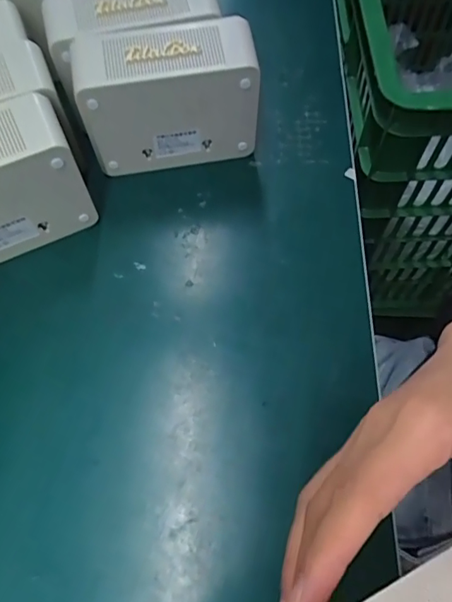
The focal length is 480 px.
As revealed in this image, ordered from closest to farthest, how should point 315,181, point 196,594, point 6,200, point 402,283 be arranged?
point 196,594, point 6,200, point 315,181, point 402,283

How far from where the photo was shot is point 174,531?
320 mm

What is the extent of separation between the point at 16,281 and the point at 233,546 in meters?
0.265

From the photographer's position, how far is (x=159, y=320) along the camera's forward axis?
1.252 feet

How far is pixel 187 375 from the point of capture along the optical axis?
1.189ft

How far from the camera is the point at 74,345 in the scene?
14.94 inches

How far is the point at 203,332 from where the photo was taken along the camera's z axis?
37.4 centimetres

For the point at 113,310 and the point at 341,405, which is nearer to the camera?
the point at 341,405

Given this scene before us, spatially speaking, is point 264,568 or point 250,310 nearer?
point 264,568

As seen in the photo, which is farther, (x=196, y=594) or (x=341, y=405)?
(x=341, y=405)

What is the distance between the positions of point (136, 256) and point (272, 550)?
0.241 metres

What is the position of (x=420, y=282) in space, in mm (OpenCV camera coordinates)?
(271, -26, 676)

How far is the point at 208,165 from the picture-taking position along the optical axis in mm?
438

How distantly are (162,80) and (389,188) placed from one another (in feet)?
0.795

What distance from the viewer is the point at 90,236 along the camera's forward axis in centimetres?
41.3

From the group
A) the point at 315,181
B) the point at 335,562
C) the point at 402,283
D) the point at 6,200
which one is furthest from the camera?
the point at 402,283

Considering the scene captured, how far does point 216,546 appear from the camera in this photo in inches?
12.46

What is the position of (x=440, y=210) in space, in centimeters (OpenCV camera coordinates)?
(22.6, -9.5, 51.0)

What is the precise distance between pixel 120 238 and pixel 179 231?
5.0 cm

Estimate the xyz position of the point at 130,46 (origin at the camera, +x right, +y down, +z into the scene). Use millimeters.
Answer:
(-70, -187, 356)

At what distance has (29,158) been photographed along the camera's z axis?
32.2 centimetres

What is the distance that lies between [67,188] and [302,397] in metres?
0.234

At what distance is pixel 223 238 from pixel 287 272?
0.198ft
